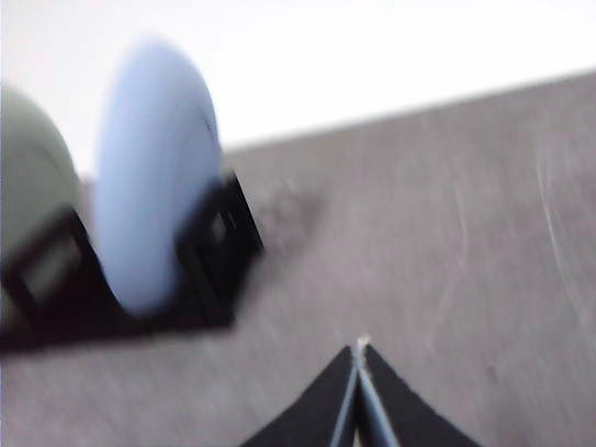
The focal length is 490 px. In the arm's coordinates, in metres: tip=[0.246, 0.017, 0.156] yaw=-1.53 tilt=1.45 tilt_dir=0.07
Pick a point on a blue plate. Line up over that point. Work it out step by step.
Blue plate: pixel (154, 177)
Going straight down, the gripper lands: below the picture
Error right in the picture ≈ -0.131 m
Error up in the picture ≈ 0.198 m
Picture right, in the arm's axes = (cos(yaw), sin(yaw)) = (cos(-1.53), sin(-1.53)) = (0.041, -0.999)
Picture up, in the arm's axes = (-sin(yaw), cos(yaw)) = (0.999, 0.041)
Move = error right · picture right + error up · picture up = -0.131 · (0.041, -0.999) + 0.198 · (0.999, 0.041) = (0.192, 0.139) m
Target = tip + move = (0.246, 0.017) + (0.192, 0.139) = (0.438, 0.156) m
Distance to move = √(0.192² + 0.139²) = 0.237 m
Lined up before the move (within 0.02 m)? 0.237 ≥ 0.02, so no
